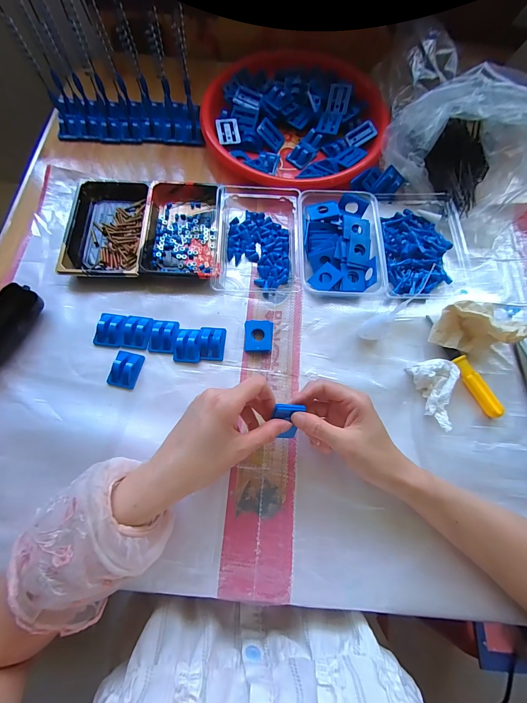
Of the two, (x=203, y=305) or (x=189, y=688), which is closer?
(x=189, y=688)

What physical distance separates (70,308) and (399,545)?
0.49m

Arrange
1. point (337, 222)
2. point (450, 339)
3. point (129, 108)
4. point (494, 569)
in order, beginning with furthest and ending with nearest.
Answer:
point (129, 108) → point (337, 222) → point (450, 339) → point (494, 569)

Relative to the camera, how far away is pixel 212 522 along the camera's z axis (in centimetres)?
32.3

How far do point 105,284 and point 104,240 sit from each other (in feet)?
0.24

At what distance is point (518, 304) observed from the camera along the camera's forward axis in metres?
0.42

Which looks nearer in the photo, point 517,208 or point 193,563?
point 193,563

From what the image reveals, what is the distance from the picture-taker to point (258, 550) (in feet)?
1.02

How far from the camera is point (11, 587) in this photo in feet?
0.76

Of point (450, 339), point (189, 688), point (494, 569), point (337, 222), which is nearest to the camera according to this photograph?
point (189, 688)

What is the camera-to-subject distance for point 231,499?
32.9cm

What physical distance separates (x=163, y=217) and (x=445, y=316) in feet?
1.38

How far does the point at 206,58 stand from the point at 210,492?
0.79 m

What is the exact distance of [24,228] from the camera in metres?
0.44

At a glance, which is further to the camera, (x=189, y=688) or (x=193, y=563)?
(x=193, y=563)

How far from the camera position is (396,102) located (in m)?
0.47

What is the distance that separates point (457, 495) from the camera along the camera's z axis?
288 millimetres

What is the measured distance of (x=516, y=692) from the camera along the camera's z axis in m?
0.49

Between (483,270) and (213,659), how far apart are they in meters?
0.58

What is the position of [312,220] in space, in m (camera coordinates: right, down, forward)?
(0.070, -0.189, 0.426)

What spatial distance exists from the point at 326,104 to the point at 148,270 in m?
0.42

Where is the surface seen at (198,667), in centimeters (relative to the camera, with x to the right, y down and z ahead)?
(-5.9, 28.6, 26.8)

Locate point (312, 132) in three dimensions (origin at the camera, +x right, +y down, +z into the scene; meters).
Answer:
(0.082, -0.367, 0.495)
